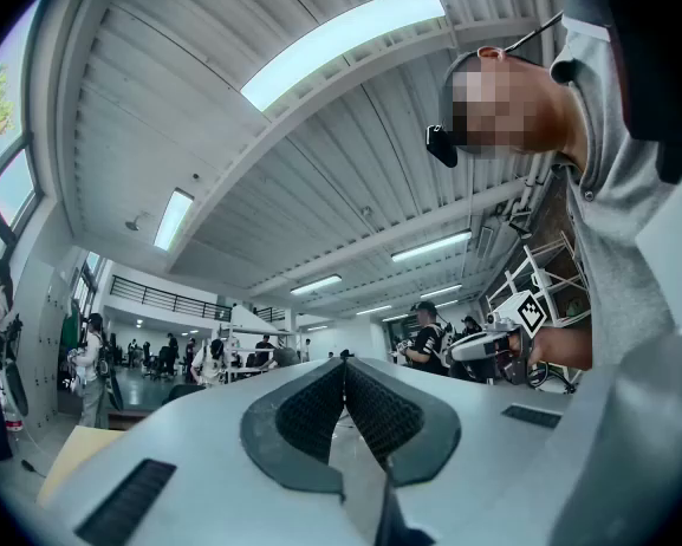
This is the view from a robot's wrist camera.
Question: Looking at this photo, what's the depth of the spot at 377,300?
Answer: about 187.0 in

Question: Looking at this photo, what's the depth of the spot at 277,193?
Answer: about 70.7 in

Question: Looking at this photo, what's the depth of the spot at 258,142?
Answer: about 43.4 in

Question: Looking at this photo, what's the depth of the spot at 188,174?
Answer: about 52.1 in

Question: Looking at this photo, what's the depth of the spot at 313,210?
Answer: about 83.2 in

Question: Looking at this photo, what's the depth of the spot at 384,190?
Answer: about 75.4 in

